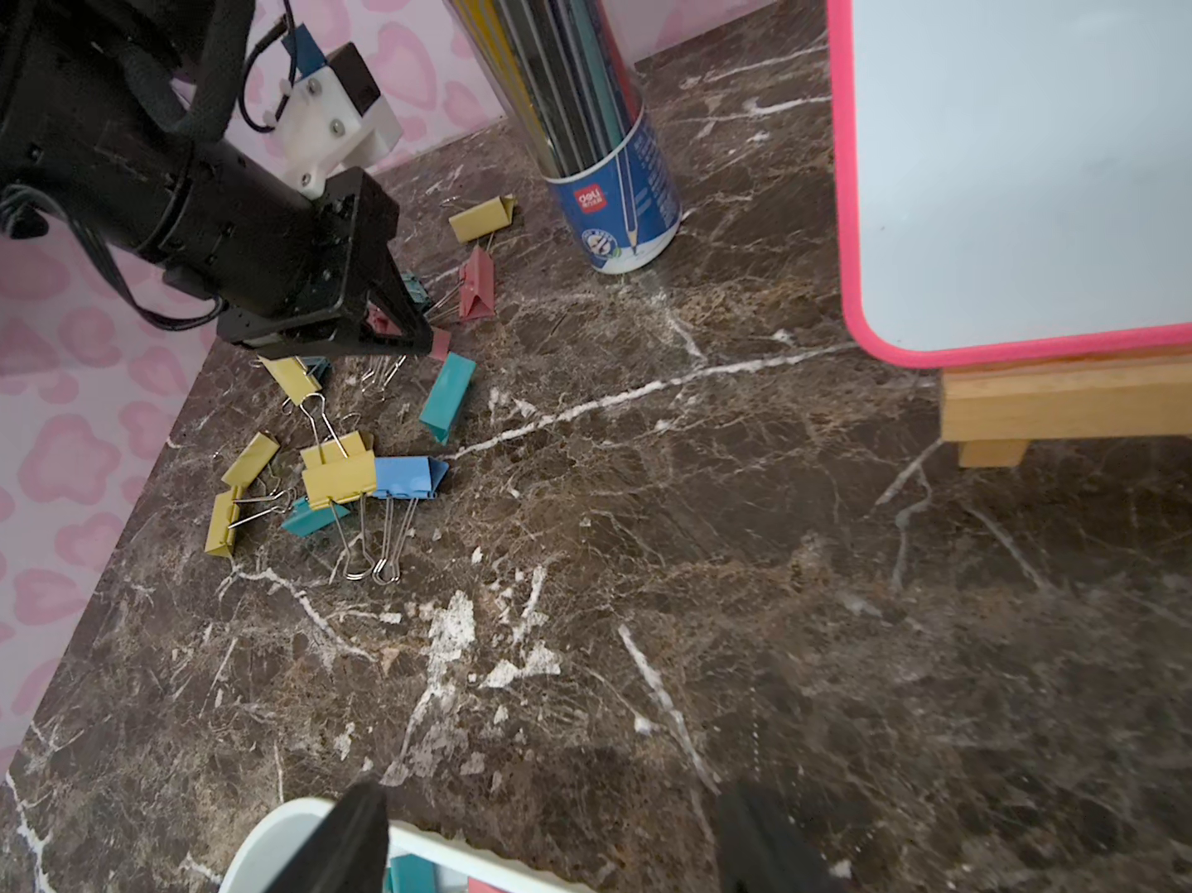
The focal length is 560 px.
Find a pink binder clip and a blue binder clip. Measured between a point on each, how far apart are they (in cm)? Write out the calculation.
Pink binder clip: at (479, 266), depth ≈ 40.9 cm
Blue binder clip: at (441, 411), depth ≈ 38.0 cm
Offset in the image plane ≈ 10.6 cm
Depth offset = 40.9 − 38.0 = 2.9 cm
Total distance = √(offset in the image plane² + depth offset²) = √(10.6² + 2.9²) = 11.0 cm
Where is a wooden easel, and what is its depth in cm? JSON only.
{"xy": [992, 398], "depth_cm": 17.0}
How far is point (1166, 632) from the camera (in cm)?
17.4
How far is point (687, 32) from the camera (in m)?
0.424
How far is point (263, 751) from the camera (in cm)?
35.3
